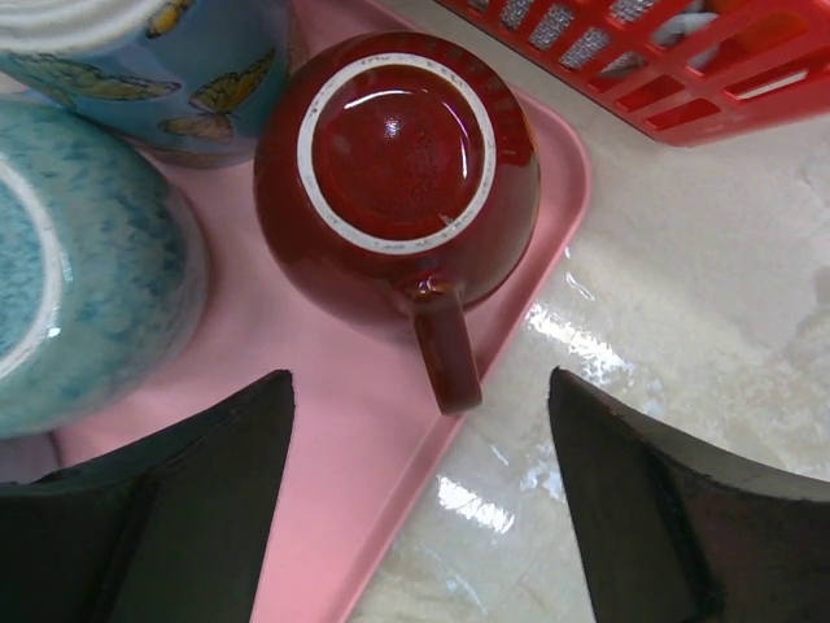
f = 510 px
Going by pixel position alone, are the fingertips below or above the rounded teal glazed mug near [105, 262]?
below

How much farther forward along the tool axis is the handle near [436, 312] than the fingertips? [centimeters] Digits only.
2

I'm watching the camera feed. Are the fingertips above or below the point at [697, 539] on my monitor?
above

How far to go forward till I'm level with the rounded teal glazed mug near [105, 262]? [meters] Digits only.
0.02

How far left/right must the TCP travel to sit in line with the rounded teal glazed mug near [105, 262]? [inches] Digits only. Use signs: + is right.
-3

